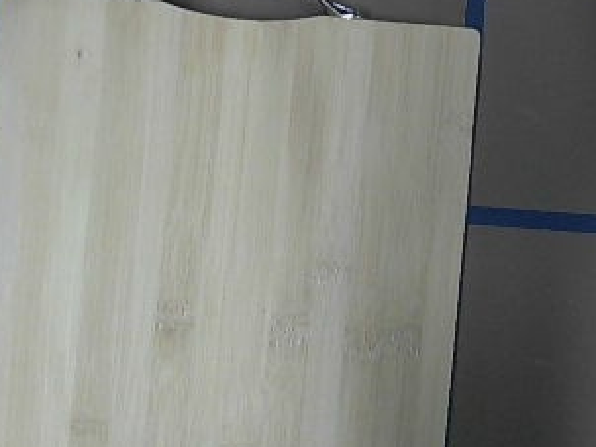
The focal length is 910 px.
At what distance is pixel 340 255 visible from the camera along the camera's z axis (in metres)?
0.46

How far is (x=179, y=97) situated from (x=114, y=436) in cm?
17.5

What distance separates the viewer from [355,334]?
465 millimetres

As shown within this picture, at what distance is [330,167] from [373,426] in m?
0.13

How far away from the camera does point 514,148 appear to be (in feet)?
1.52

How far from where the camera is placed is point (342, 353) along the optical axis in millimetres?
466

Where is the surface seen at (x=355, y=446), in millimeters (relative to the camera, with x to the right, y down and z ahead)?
(30, 113, 471)

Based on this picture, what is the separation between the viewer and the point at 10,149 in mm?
462

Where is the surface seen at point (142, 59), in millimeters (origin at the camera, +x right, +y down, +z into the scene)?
(-78, -82, 455)

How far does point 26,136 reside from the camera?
461 mm

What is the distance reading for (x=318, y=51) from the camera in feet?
1.48

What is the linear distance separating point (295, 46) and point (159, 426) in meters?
0.20

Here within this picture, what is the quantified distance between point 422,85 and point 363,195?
6.3cm

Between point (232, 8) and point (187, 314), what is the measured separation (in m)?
0.16

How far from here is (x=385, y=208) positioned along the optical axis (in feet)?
1.50

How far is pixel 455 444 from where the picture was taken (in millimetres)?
477

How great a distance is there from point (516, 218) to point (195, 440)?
199 millimetres

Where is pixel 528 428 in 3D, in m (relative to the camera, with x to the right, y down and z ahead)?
(0.120, 0.106, 0.476)
